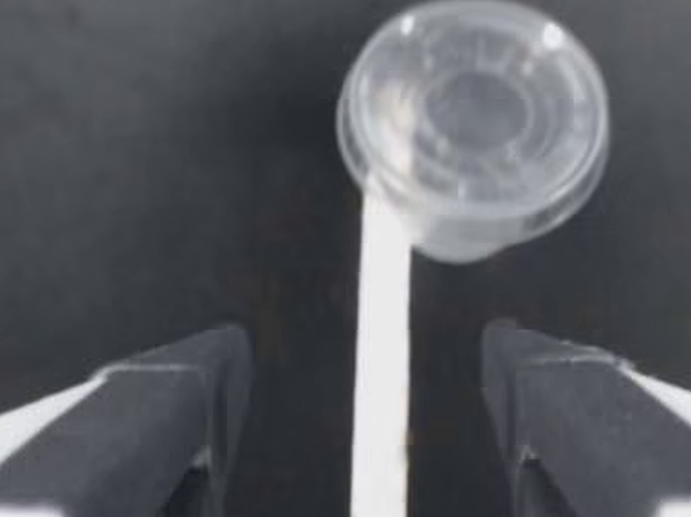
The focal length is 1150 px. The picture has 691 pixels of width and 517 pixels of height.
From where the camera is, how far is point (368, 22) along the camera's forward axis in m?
0.24

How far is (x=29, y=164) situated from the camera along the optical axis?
22.8cm

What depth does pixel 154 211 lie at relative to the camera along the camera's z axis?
223 millimetres

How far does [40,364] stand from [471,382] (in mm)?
78

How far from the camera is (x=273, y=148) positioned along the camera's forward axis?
23.0cm

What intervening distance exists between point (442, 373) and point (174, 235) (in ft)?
0.19

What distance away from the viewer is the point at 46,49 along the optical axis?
9.45 inches

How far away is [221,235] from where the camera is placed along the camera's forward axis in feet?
0.73

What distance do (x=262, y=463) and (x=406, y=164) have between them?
0.193 ft

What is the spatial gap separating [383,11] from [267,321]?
74 millimetres

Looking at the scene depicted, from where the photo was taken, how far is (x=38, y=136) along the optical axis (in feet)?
0.76

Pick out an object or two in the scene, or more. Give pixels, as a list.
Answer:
- cup [471,121]

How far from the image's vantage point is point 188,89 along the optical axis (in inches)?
9.28

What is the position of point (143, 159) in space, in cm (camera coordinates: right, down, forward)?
(-4.0, -2.0, 22.8)

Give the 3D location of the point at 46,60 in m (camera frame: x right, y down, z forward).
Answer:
(-0.061, -0.041, 0.239)
